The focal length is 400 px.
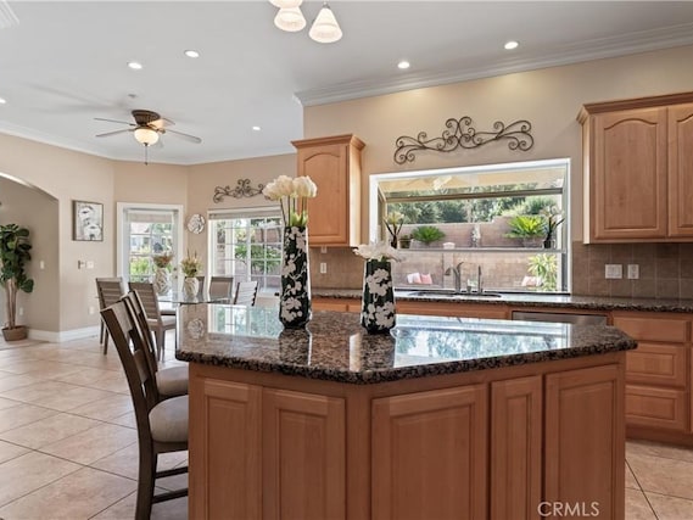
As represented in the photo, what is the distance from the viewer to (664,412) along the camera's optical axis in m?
2.76

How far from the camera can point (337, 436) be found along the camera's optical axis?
1.21m

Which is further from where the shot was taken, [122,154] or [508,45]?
[122,154]

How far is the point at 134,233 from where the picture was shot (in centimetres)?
686

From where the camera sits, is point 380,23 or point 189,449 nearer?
point 189,449

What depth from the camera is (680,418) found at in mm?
2733

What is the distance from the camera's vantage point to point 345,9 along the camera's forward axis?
2.80 m

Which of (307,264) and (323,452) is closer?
(323,452)

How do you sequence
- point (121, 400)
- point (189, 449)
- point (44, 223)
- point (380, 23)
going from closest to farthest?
point (189, 449), point (380, 23), point (121, 400), point (44, 223)

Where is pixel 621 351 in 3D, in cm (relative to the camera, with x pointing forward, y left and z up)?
(152, -102, -34)

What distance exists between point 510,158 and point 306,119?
6.87 ft

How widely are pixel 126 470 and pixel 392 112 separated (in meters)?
3.61

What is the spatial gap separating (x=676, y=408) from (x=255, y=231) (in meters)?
5.58

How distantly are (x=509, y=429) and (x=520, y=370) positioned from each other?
194 millimetres

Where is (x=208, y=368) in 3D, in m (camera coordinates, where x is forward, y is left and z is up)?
(1.40, 0.48, -0.38)

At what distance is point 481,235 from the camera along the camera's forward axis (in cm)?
403

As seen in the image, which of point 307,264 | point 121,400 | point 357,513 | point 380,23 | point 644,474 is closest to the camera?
point 357,513

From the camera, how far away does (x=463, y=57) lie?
3503 millimetres

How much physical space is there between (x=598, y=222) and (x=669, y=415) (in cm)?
141

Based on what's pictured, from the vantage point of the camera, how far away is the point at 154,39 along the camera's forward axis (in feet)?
10.4

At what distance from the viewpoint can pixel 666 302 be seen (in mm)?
2937

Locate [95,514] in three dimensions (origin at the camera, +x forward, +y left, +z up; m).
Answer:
(2.01, 1.26, -1.27)

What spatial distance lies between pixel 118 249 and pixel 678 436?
24.0 ft
